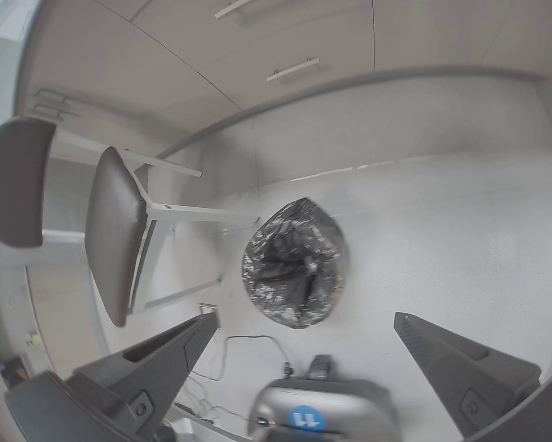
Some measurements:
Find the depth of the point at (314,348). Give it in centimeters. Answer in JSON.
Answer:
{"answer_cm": 59.5}
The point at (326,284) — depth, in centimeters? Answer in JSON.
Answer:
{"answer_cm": 35.5}
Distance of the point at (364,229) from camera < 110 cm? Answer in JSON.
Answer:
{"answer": true}
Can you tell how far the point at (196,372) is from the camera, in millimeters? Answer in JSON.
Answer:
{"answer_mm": 853}
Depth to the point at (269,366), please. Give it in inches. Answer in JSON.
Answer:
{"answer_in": 26.2}
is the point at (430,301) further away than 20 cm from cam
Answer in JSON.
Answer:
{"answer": true}
